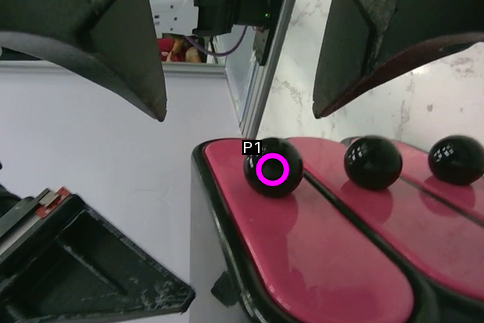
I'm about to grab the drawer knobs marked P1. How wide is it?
~30 millimeters
